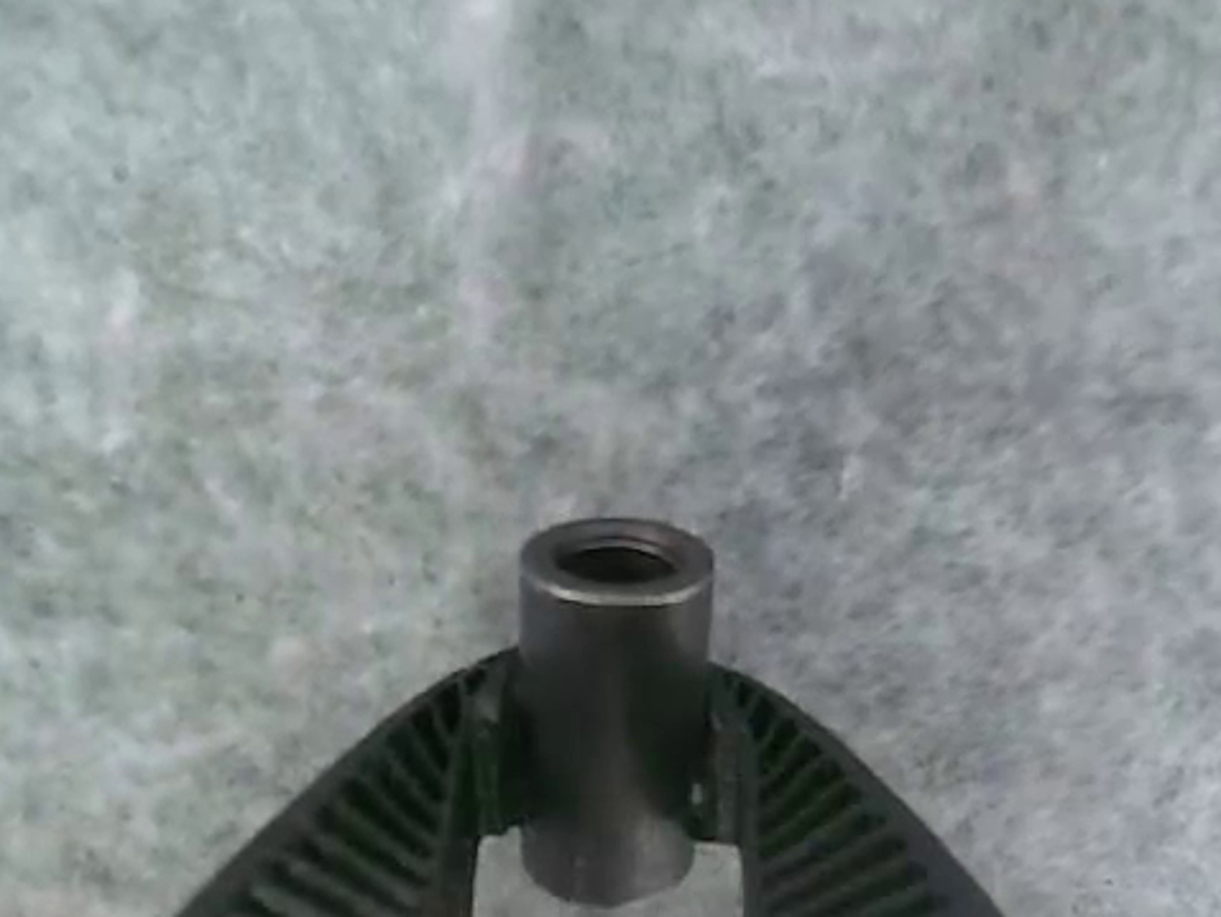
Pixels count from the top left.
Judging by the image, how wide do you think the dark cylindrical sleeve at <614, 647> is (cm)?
1.8cm
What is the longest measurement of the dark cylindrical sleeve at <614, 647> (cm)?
4.0cm
